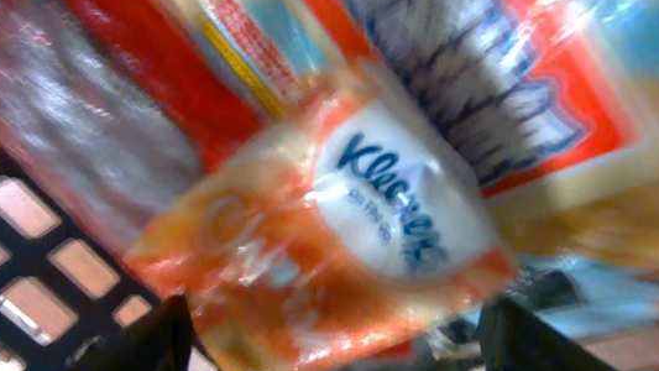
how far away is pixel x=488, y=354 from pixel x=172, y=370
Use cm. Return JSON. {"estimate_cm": 7.0}
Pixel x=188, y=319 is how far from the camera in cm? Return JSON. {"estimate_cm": 10.0}
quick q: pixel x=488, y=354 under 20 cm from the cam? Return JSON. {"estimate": true}
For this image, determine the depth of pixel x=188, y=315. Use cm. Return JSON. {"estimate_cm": 10.0}
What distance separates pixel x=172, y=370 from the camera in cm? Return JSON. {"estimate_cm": 9.0}
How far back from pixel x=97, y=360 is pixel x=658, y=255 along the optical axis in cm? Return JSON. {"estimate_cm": 8.9}
